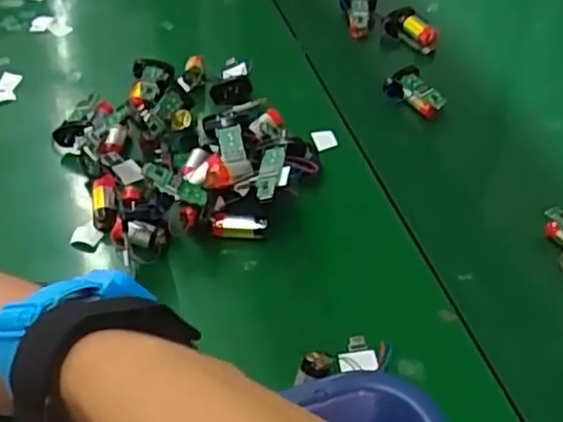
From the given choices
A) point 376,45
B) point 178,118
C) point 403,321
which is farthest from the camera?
point 376,45

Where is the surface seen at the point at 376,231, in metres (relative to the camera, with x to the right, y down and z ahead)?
(0.070, 0.015, 0.500)

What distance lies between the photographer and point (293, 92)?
552 millimetres

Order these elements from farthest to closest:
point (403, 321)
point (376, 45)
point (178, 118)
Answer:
point (376, 45) → point (403, 321) → point (178, 118)

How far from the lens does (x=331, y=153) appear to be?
1.654 feet

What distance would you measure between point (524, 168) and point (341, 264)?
6.27 inches

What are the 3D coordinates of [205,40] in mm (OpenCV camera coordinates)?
(-70, -156, 612)

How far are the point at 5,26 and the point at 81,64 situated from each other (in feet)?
0.278

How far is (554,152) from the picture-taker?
52.5 cm

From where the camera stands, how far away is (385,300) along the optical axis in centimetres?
52.5

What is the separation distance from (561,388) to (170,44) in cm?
44.6

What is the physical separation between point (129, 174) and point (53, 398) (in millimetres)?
249

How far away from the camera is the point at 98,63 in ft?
1.952

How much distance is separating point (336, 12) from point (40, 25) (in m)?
0.277

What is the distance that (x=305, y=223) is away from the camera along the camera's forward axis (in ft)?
1.593

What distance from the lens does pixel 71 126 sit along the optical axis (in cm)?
48.3

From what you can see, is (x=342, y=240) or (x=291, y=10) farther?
(x=291, y=10)

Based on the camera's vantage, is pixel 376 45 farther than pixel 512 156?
Yes

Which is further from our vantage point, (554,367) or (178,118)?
(554,367)

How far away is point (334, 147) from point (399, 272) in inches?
4.25

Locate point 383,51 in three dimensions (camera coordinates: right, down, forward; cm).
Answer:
(9.2, -14.3, 60.6)

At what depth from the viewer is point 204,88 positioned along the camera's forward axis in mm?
541

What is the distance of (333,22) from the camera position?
0.631 m
